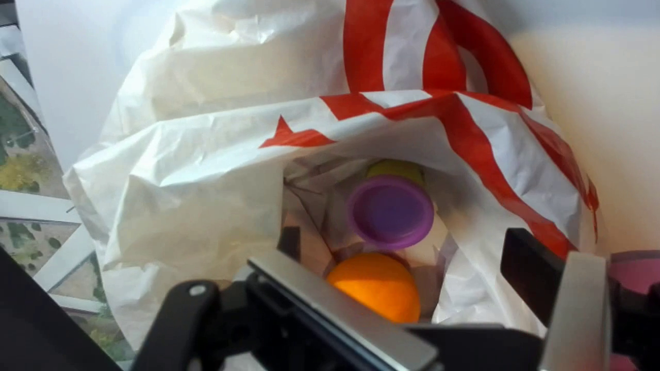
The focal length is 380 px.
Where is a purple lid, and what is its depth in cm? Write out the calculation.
Location: (390, 205)
Edge pixels: (352, 193), (429, 231)
Apparent span = √((429 − 352)² + (231 − 193)²) = 86 px
Physical span ≈ 4.7 cm
Depth = focal length × physical span ÷ apparent span = 380 × 4.7 ÷ 86 = 20.8 cm
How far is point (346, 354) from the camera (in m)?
0.079
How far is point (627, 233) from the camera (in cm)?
25.1
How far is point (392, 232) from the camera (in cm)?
21.7
